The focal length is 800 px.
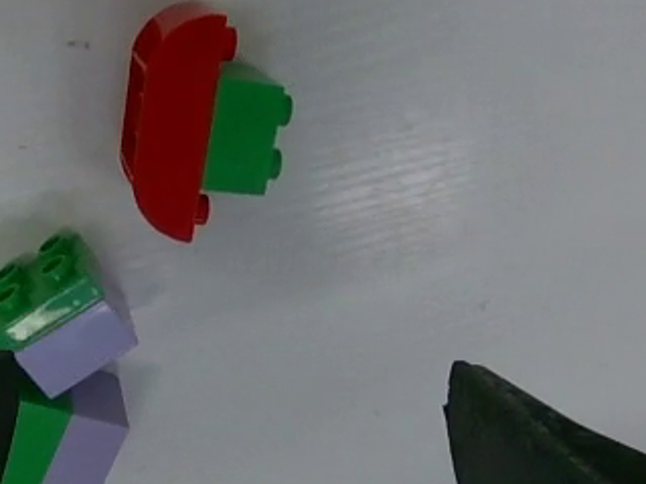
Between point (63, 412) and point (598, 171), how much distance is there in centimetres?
20.6

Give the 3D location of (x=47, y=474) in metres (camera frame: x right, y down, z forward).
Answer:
(-0.086, 0.072, 0.237)

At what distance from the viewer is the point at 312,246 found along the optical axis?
27.3 centimetres

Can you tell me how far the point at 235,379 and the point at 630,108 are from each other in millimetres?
172

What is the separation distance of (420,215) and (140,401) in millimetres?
118

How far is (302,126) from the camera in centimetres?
25.5

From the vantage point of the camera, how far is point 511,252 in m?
0.303

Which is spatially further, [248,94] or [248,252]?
[248,252]

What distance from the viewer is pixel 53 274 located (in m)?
0.219

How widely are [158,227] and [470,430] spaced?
117mm

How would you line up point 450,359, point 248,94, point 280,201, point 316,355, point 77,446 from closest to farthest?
1. point 248,94
2. point 77,446
3. point 280,201
4. point 316,355
5. point 450,359

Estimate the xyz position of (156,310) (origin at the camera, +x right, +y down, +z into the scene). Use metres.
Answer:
(-0.056, 0.023, 0.263)

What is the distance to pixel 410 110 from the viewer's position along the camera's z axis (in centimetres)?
26.6

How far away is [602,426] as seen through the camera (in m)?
0.359

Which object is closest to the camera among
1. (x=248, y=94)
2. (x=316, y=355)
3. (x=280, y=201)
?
(x=248, y=94)

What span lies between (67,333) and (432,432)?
16.6 cm

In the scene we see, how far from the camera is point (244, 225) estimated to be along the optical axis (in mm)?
262

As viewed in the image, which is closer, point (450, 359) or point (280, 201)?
point (280, 201)

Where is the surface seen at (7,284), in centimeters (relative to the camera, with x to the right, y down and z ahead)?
(-9.3, 1.3, 22.8)

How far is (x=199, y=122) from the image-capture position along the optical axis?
211 mm

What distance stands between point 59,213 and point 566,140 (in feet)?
0.579

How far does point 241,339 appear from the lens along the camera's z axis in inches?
10.96

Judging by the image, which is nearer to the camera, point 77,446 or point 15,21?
point 15,21
